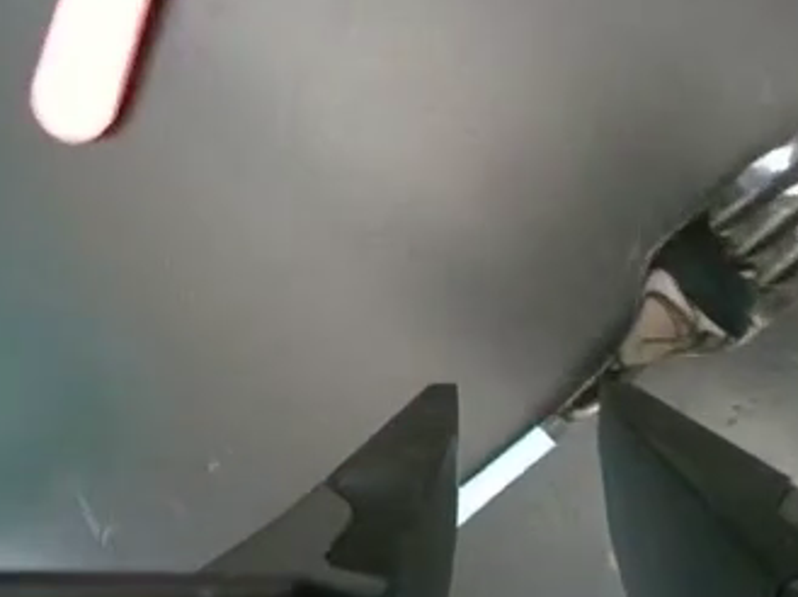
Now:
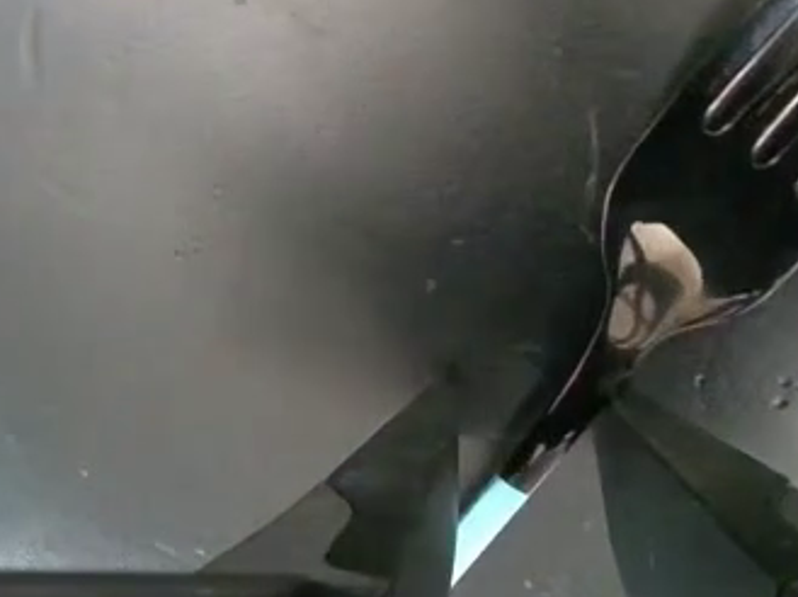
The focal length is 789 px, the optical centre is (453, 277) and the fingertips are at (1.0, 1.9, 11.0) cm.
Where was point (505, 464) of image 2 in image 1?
[547, 415]
